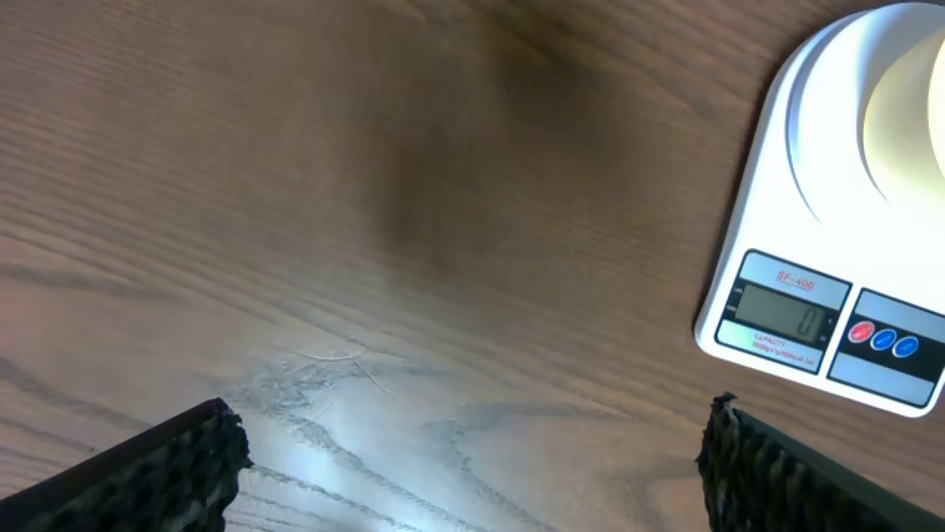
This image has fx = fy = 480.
Compared with the fingertips, the scale at <821, 312> sits off to the side by 19.3 centimetres to the right.
The remaining forward travel before the fingers are even with the scale at <821, 312> is 15.6 centimetres.
